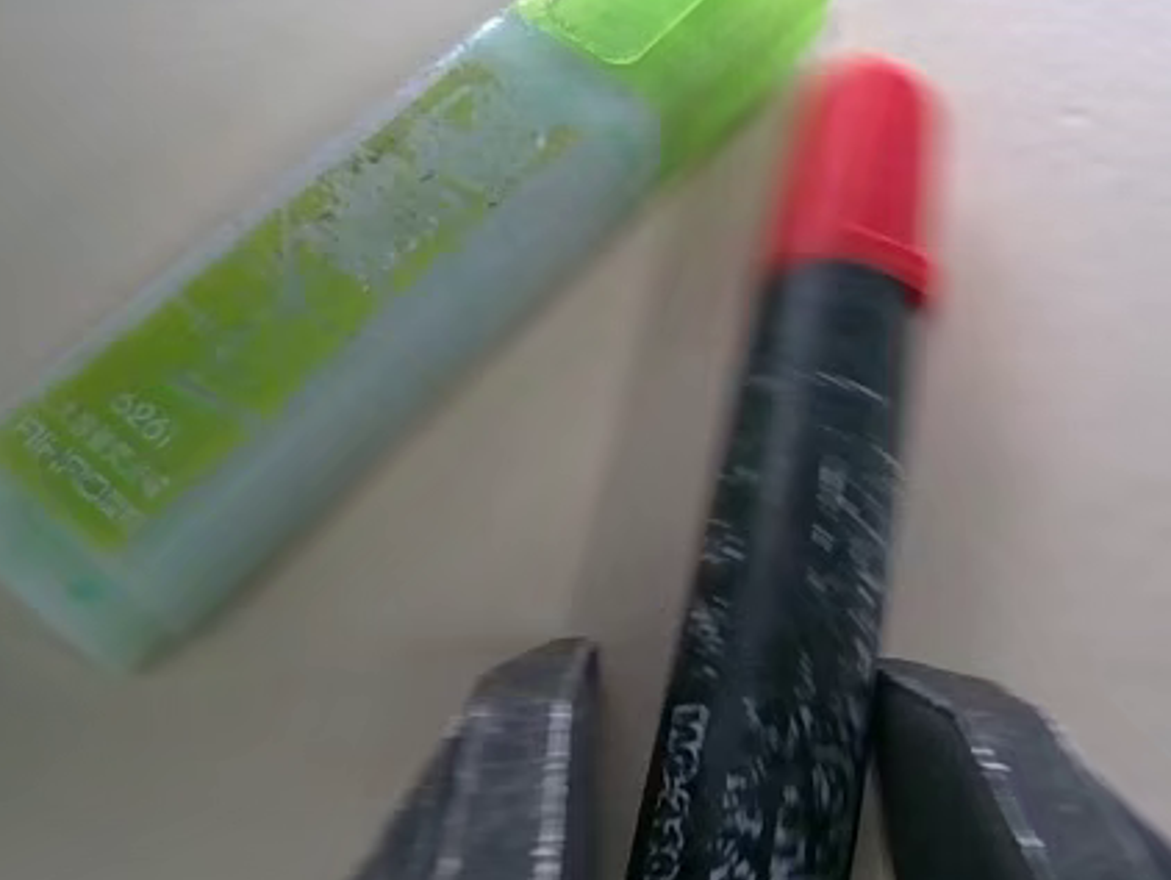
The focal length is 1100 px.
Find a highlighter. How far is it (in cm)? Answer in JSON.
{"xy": [190, 437], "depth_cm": 9.6}
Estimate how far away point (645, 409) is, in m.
0.116
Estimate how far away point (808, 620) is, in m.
0.091
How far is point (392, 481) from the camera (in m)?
0.110
